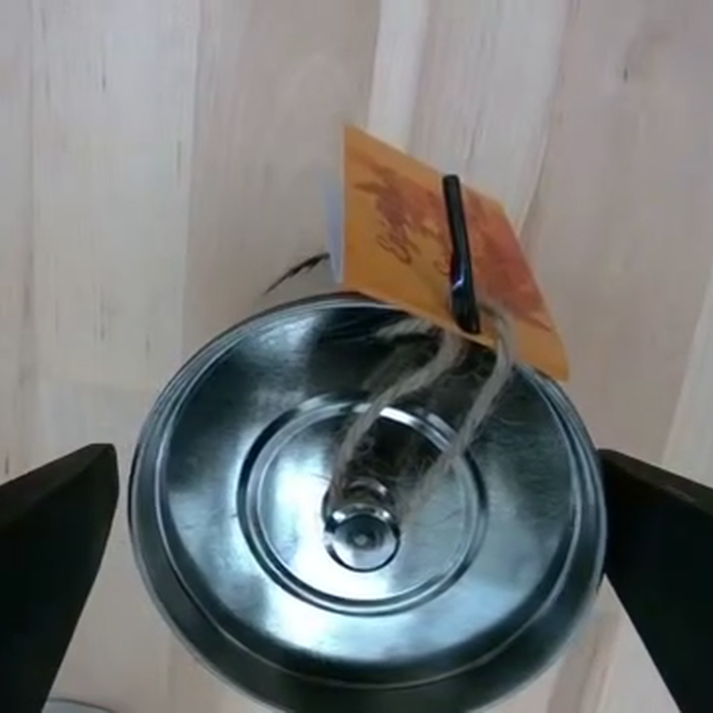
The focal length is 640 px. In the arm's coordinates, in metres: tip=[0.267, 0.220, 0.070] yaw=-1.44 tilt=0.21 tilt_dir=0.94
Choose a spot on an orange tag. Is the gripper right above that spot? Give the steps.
Orange tag: at (397, 244)
Where the gripper would land: (346, 475)
Gap right in the picture ≈ 0.007 m
Gap up in the picture ≈ 0.039 m
Picture right, in the arm's axes = (cos(yaw), sin(yaw)) = (cos(-1.44), sin(-1.44)) = (0.130, -0.991)
Picture up, in the arm's axes = (-sin(yaw), cos(yaw)) = (0.991, 0.130)
Move = gap right × picture right + gap up × picture up = 0.007 × (0.130, -0.991) + 0.039 × (0.991, 0.130) = (0.040, -0.002) m
New position = tip + move = (0.267, 0.220) + (0.040, -0.002) = (0.307, 0.218) m
Length of the move = √(0.040² + (-0.002)²) = 0.040 m
Lined up (within 0.02 m)? 0.040 ≥ 0.02, so no
